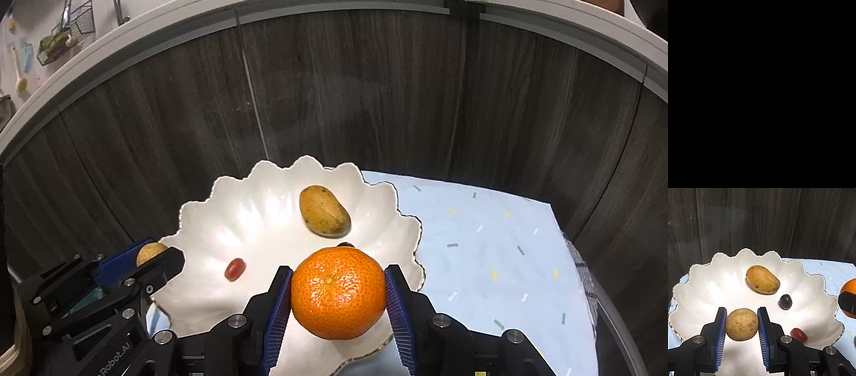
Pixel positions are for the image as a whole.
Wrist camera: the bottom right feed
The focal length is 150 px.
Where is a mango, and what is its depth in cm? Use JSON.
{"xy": [763, 279], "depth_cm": 29.8}
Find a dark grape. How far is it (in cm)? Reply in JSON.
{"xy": [785, 301], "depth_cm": 27.6}
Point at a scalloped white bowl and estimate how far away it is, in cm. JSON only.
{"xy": [700, 298], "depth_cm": 26.9}
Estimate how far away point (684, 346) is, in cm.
6.8
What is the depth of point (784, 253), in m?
0.71
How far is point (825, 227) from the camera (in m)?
0.50
